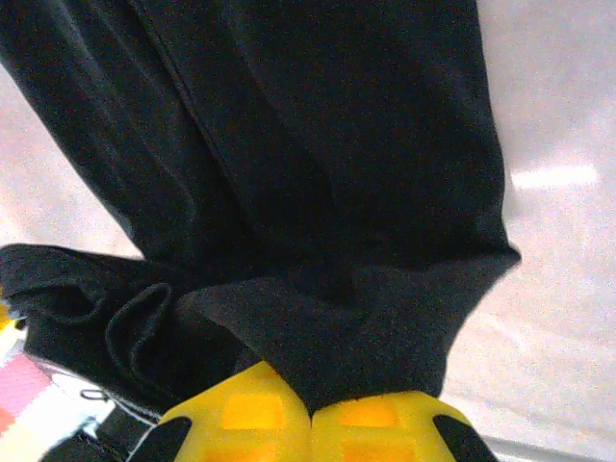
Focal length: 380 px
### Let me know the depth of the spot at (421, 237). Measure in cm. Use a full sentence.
The spot at (421, 237) appears at a camera distance of 16.8cm.

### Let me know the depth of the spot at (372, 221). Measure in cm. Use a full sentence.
The spot at (372, 221) appears at a camera distance of 17.7cm.

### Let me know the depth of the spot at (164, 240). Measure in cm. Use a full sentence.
The spot at (164, 240) appears at a camera distance of 24.7cm.

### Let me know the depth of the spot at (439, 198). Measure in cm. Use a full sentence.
The spot at (439, 198) appears at a camera distance of 15.4cm.

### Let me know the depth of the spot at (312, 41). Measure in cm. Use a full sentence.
The spot at (312, 41) appears at a camera distance of 13.9cm.

